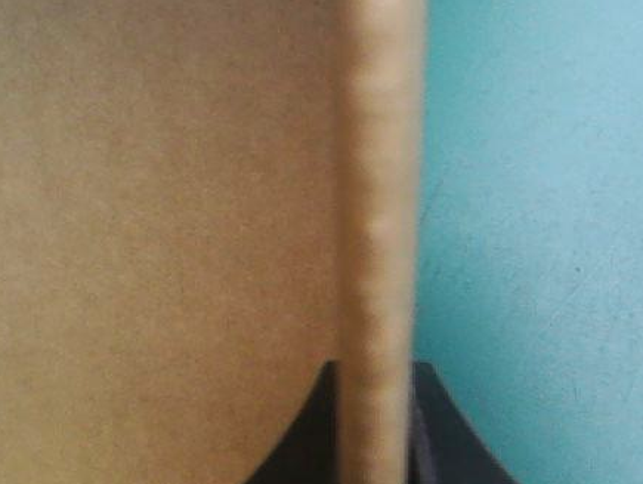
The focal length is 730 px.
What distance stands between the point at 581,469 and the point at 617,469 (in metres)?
0.015

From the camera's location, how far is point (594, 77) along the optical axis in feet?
1.189

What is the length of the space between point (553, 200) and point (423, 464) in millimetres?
287

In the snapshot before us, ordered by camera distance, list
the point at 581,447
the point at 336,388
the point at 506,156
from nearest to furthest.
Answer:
the point at 336,388 < the point at 581,447 < the point at 506,156

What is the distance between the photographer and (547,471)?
1.064ft

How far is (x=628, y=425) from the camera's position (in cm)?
32.0

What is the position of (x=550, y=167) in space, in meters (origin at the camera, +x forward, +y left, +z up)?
(0.357, -0.114, 0.037)

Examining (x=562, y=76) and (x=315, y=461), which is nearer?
(x=315, y=461)

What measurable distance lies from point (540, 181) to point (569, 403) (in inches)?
4.22

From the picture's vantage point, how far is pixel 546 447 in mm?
327

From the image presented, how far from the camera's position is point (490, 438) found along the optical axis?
0.334m

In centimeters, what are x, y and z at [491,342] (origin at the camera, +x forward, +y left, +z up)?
(34.4, -8.1, -4.8)

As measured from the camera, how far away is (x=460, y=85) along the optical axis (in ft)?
1.249

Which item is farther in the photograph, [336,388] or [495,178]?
[495,178]

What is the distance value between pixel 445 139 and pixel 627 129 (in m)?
0.090

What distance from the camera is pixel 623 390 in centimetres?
32.4

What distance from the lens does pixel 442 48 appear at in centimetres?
38.8

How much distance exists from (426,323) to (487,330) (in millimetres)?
29

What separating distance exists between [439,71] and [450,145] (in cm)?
4.3

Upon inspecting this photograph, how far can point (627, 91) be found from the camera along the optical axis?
1.169 feet

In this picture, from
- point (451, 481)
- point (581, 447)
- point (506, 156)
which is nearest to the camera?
point (451, 481)

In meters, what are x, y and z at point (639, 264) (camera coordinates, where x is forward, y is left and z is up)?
(0.335, -0.149, -0.010)
